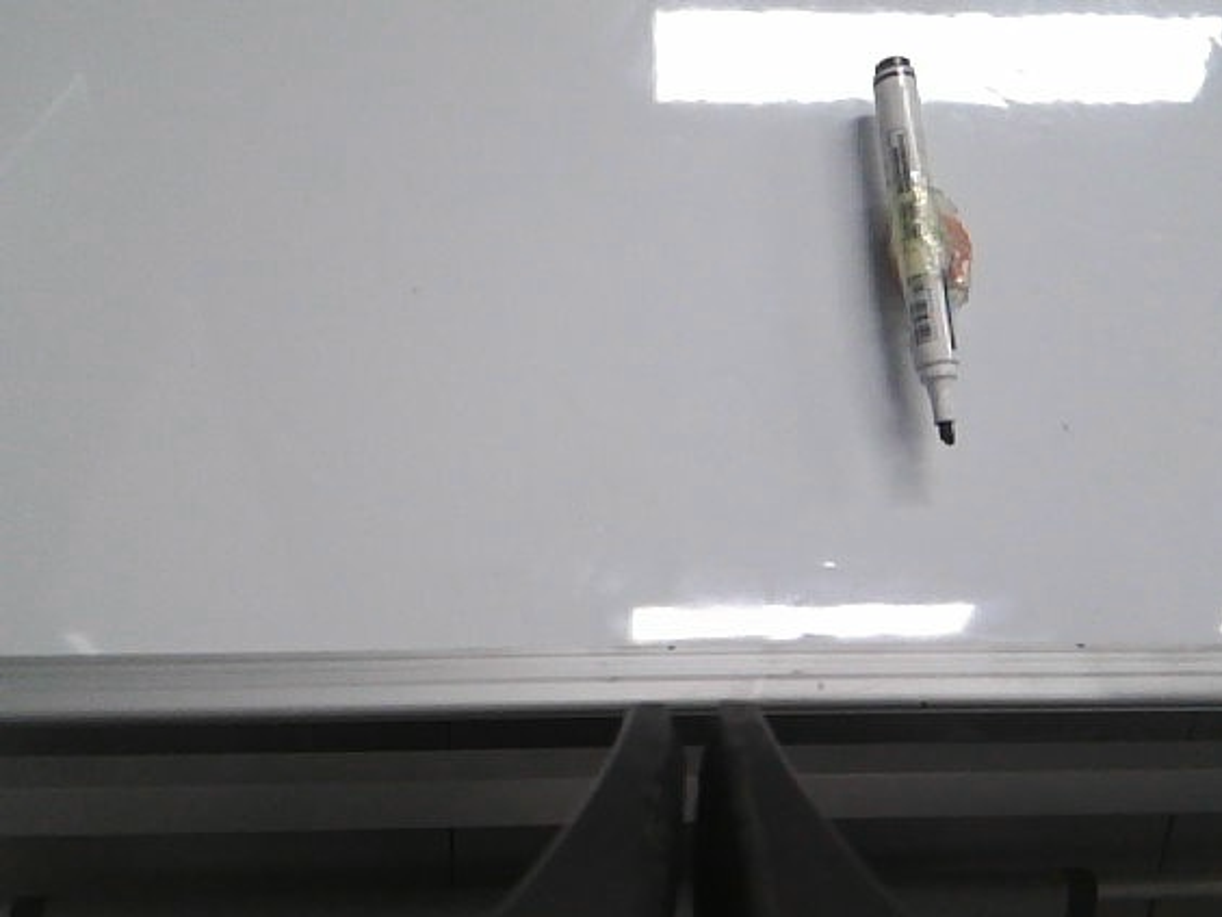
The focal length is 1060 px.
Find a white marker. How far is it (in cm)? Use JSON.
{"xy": [917, 233], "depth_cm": 35.3}
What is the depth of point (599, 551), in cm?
34.3
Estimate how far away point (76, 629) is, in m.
0.32
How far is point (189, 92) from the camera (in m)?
0.36
